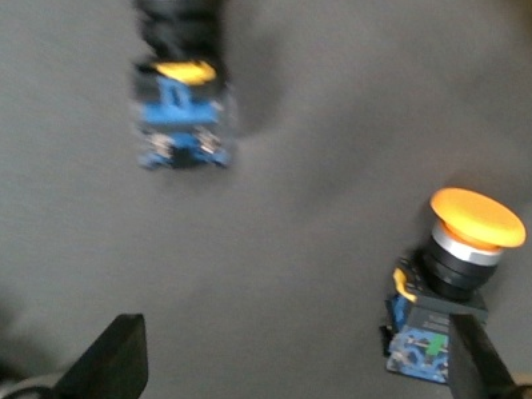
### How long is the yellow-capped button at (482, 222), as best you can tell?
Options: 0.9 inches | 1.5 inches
1.5 inches

